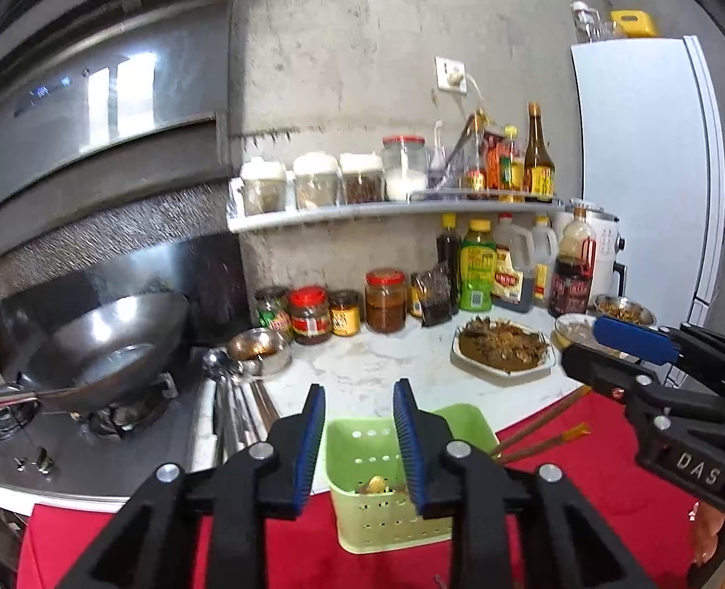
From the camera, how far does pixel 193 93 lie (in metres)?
0.42

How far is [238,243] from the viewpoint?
60.5cm

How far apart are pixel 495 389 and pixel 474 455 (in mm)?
470

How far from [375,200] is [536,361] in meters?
0.43

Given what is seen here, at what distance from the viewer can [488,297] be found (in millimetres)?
765

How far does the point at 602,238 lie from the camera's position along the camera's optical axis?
65.0 cm

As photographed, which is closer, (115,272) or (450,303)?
(115,272)

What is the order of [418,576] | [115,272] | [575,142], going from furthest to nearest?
[575,142]
[115,272]
[418,576]

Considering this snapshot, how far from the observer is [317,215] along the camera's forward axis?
1.684 ft

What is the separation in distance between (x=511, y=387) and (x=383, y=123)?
600 mm

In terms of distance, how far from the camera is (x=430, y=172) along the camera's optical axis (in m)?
0.60

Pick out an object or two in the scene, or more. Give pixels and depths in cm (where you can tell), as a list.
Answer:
- wok [103, 352]: 46.0 cm
- white fridge [649, 182]
- red cloth [308, 567]: 21.5 cm
- light green perforated basket [389, 512]: 20.3 cm

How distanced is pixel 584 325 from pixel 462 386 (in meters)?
0.37

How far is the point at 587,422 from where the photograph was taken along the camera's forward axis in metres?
0.36

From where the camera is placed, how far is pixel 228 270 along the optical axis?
61.5 centimetres

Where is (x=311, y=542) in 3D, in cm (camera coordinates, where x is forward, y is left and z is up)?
(24.5, 5.3, -26.0)

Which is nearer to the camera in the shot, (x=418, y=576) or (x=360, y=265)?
(x=418, y=576)

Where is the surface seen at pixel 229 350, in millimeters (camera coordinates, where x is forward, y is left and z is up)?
(543, 253, -103)
